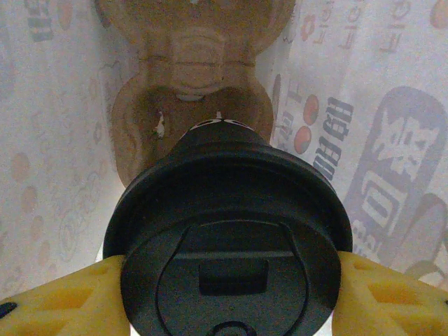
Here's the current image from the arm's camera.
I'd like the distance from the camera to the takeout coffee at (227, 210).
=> Roughly 2.7 inches.
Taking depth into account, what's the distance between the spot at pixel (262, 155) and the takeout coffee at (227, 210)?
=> Roughly 0.9 inches.
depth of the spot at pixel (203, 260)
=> Roughly 2.8 inches.
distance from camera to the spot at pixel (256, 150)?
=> Roughly 3.2 inches.
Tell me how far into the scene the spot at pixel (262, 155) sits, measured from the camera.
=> Roughly 3.2 inches.
